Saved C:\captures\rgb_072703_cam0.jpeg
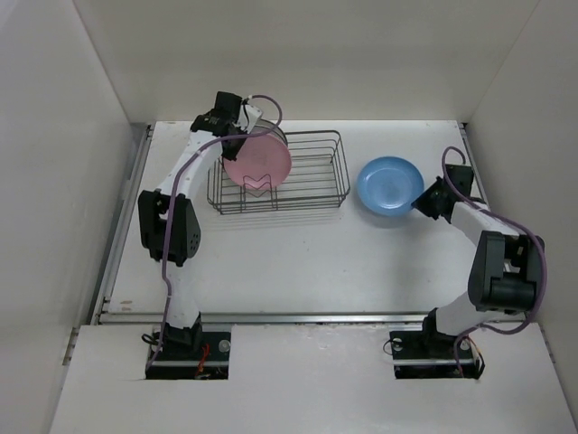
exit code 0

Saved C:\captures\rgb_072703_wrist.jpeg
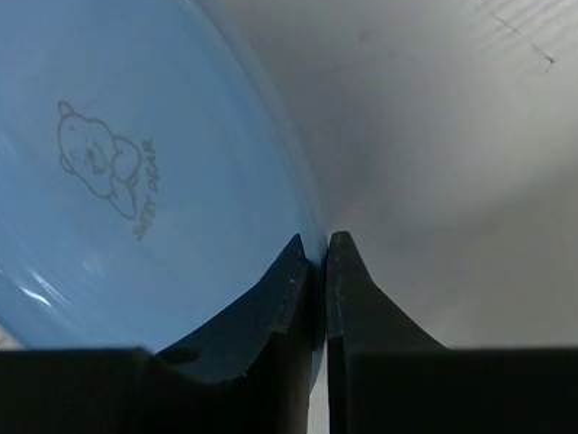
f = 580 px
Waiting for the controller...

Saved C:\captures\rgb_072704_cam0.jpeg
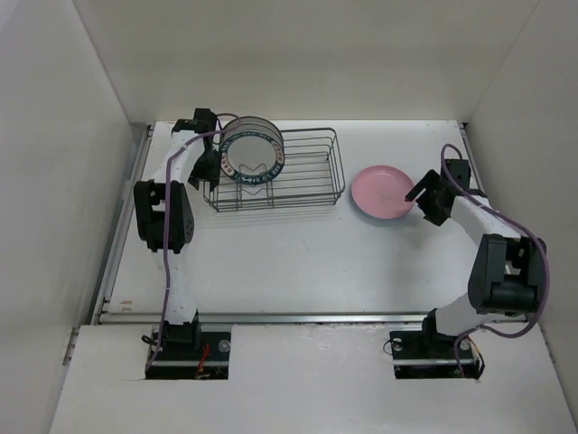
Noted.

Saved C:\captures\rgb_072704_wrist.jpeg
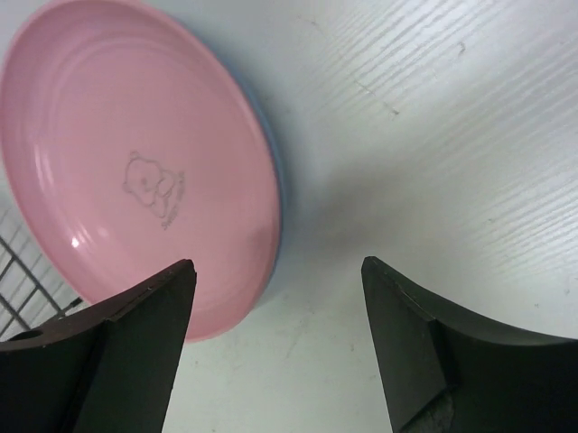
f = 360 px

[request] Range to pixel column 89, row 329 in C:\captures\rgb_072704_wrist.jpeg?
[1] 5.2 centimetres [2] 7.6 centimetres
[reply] 2
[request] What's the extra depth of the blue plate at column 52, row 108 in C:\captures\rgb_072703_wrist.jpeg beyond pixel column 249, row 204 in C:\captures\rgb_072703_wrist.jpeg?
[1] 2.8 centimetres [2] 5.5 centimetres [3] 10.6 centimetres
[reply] 1
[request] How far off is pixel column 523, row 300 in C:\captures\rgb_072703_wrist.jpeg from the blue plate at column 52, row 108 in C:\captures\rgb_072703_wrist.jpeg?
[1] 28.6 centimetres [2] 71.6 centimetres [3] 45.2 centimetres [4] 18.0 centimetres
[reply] 4
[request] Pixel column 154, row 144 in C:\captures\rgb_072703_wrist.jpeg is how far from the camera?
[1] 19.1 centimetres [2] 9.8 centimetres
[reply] 1
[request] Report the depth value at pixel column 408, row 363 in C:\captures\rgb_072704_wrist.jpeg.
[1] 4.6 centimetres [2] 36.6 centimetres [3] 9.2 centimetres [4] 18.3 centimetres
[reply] 3
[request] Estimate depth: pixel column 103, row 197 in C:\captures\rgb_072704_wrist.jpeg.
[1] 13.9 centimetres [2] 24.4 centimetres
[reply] 2
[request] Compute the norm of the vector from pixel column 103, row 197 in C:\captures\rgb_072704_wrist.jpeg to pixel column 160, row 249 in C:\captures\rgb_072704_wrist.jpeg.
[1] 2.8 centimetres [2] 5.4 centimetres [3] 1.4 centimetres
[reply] 2
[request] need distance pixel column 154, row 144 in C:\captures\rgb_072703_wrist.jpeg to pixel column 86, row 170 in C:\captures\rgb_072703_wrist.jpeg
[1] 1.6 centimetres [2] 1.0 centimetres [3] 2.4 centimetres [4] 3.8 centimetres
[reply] 4
